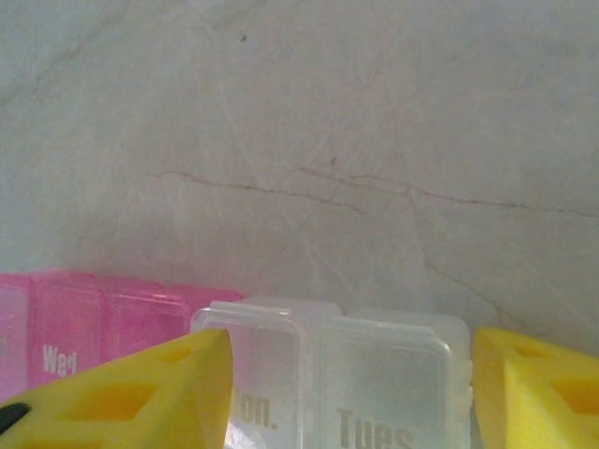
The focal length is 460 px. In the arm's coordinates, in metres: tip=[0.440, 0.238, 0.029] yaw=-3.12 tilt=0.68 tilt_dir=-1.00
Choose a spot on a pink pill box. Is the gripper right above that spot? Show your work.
Pink pill box: pixel (50, 325)
Spot straight below the gripper: (349, 355)
Error right in the picture: about -0.084 m
Error up in the picture: about 0.001 m
Picture right, in the arm's axes = (cos(yaw), sin(yaw)) = (cos(-3.12), sin(-3.12)) = (-1.000, -0.022)
Picture up, in the arm's axes = (-sin(yaw), cos(yaw)) = (0.022, -1.000)
Move = error right * picture right + error up * picture up = -0.084 * (-1.000, -0.022) + 0.001 * (0.022, -1.000) = (0.084, 0.001) m
New position = tip + move = (0.440, 0.238) + (0.084, 0.001) = (0.524, 0.239) m
Length of the move = sqrt(0.084^2 + 0.001^2) = 0.084 m
Lined up (within 0.02 m)? 0.084 >= 0.02, so no
